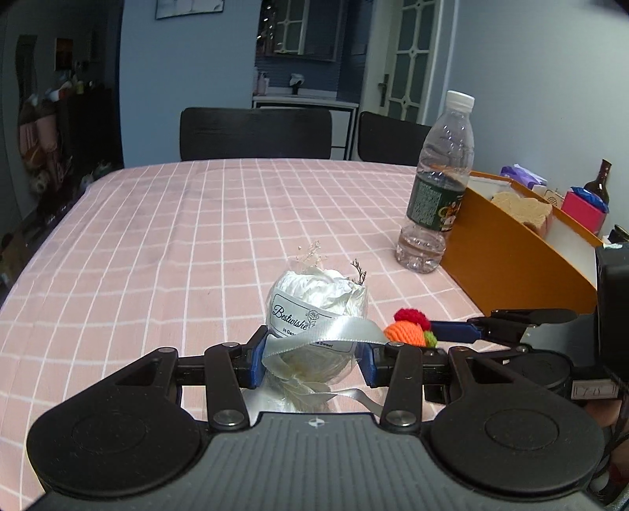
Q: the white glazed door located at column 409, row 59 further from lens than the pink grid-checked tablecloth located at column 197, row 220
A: Yes
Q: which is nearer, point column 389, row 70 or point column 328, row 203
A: Point column 328, row 203
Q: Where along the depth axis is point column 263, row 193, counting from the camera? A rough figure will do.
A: 0.50 meters
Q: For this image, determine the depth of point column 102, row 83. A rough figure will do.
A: 2.27 meters
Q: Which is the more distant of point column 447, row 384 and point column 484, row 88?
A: Point column 484, row 88
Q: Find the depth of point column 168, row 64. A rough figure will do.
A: 1.37 meters
